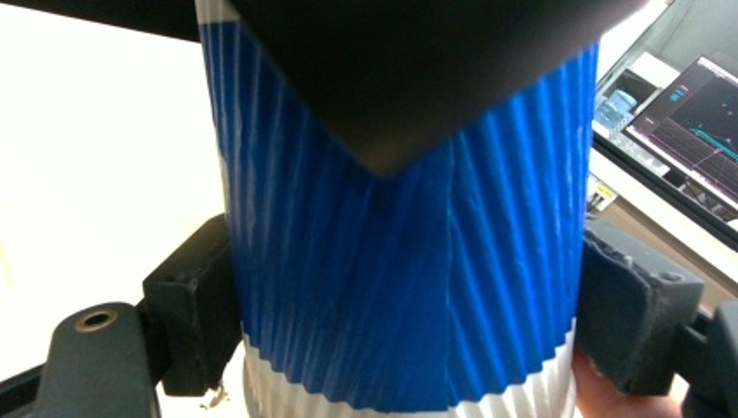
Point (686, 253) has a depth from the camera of 1277mm.
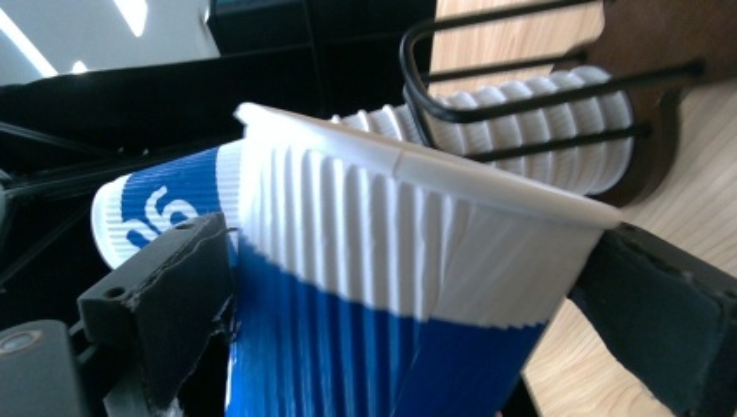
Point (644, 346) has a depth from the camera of 70mm.
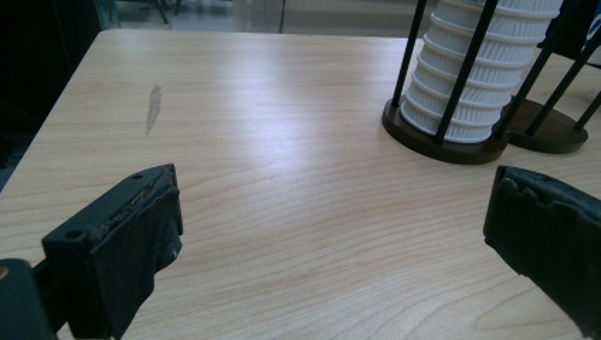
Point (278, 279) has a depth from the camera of 143mm.
